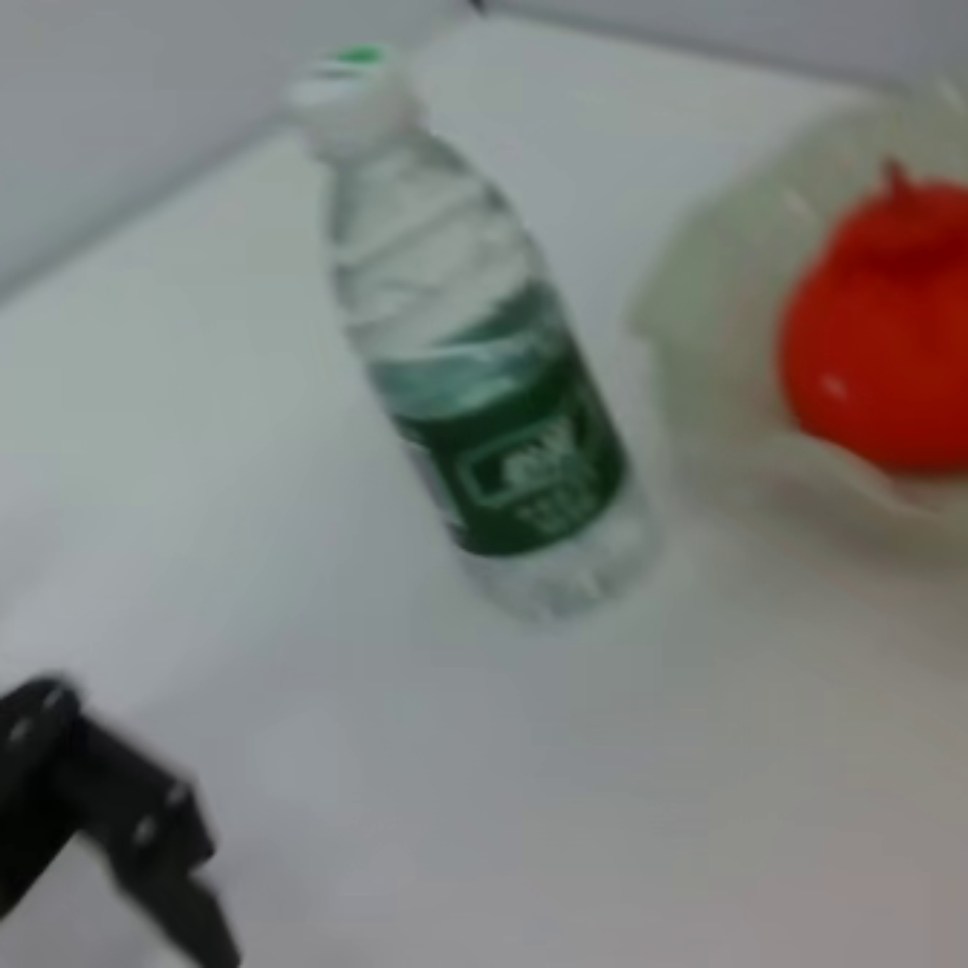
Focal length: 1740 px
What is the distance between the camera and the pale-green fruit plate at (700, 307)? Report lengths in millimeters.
Estimated at 548 millimeters.
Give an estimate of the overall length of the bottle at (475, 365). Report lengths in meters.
About 0.18 meters.
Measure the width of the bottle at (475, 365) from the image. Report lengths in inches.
Probably around 2 inches.
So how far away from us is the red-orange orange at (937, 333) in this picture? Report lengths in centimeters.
Around 48 centimeters.
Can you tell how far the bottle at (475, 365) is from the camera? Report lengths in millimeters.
Its depth is about 482 millimeters.
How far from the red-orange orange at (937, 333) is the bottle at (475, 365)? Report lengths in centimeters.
About 13 centimeters apart.
